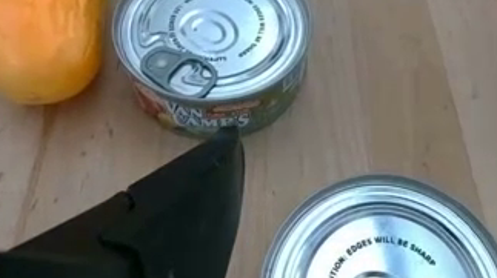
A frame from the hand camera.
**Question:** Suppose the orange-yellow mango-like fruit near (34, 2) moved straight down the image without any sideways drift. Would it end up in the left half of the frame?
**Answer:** yes

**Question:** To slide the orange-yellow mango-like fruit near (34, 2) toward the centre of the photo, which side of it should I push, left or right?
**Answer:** left

